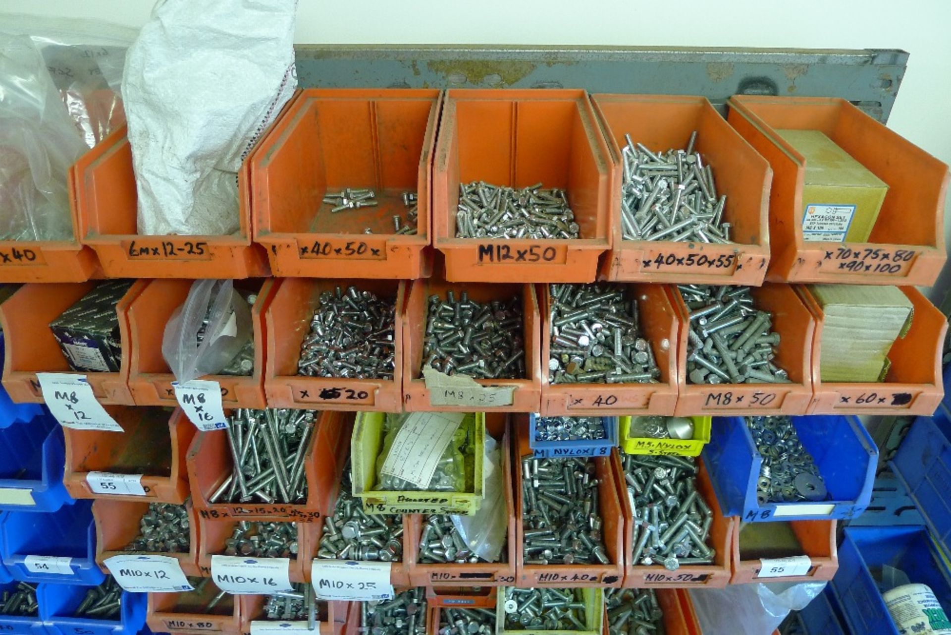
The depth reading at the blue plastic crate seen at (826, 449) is 0.66 meters.
